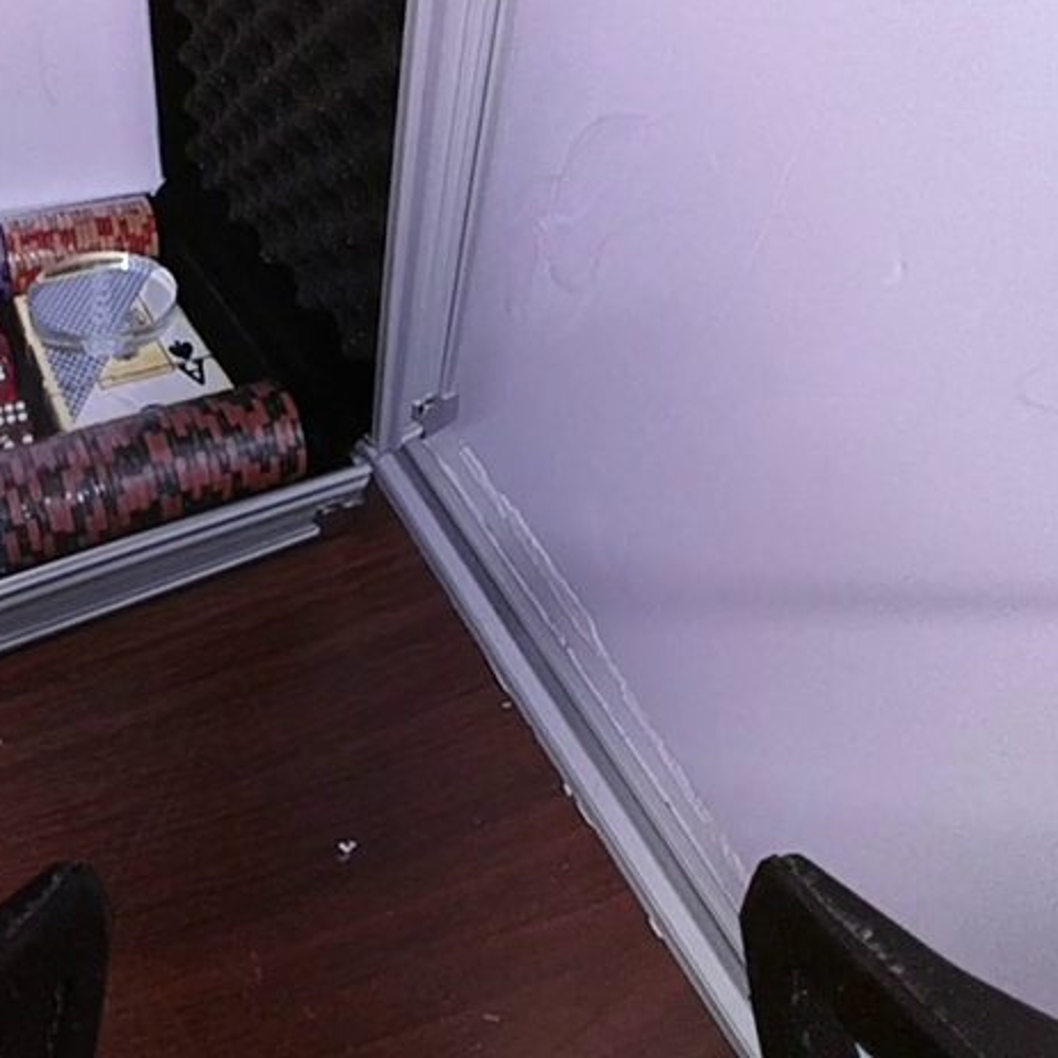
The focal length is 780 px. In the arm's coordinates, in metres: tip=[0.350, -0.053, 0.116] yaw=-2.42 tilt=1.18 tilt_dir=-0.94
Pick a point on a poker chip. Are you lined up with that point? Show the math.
Poker chip: at (62, 497)
Spot straight below the gripper: (336, 1005)
Error right in the image ≈ -0.091 m
Error up in the image ≈ 0.122 m
Image right, in the arm's axes = (cos(yaw), sin(yaw)) = (cos(-2.42), sin(-2.42)) = (-0.751, -0.661)
Image up, in the arm's axes = (-sin(yaw), cos(yaw)) = (0.661, -0.751)
Move = error right * image right + error up * image up = -0.091 * (-0.751, -0.661) + 0.122 * (0.661, -0.751) = (0.149, -0.031) m
Goal = tip + move = (0.350, -0.053) + (0.149, -0.031) = (0.499, -0.084) m
Length of the move = sqrt(0.149^2 + (-0.031)^2) = 0.152 m
Lined up (within 0.02 m)? 0.152 >= 0.02, so no
